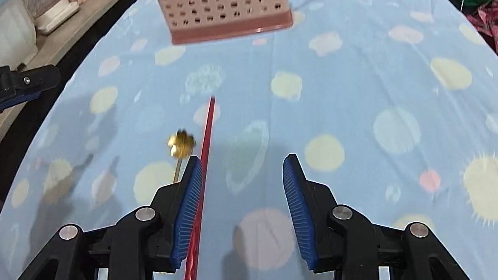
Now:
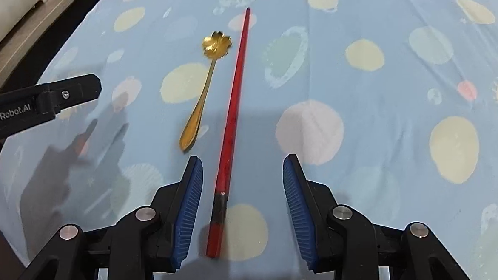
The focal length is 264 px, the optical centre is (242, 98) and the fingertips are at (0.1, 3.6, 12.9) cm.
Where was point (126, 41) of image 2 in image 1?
[100, 127]
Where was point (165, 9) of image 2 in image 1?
[136, 92]
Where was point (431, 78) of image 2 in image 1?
[391, 173]
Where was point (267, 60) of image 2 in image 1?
[228, 163]
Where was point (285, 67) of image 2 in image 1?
[245, 170]
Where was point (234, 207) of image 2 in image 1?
out of view
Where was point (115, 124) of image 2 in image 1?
[96, 218]
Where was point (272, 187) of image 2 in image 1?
out of view
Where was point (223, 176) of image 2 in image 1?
out of view
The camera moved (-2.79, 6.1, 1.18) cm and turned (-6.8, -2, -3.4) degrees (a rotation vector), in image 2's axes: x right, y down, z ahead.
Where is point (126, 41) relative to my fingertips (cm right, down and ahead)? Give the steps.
Match in image 1: (100, 127)
Lens distortion: too large to triangulate
Depth by eye ≈ 29.9 cm
Right of the camera ≈ -14.4 cm
Down from the camera ≈ -7.1 cm
From the fingertips = (right, down, depth) - fingertips = (-14.4, -7.1, 29.9) - (0.1, 3.6, 12.9) = (-14.5, -10.7, 17.0) cm
If I closed now, would that point be between the fingertips? no
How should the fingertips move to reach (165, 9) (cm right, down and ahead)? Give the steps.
Match in image 1: (136, 92)
Lens distortion: too large to triangulate
Depth by eye ≈ 32.1 cm
Right of the camera ≈ -10.0 cm
Down from the camera ≈ -11.6 cm
From the fingertips = (right, down, depth) - fingertips = (-10.0, -11.6, 32.1) - (0.1, 3.6, 12.9) = (-10.1, -15.2, 19.2) cm
If I closed now, would that point be between the fingertips? no
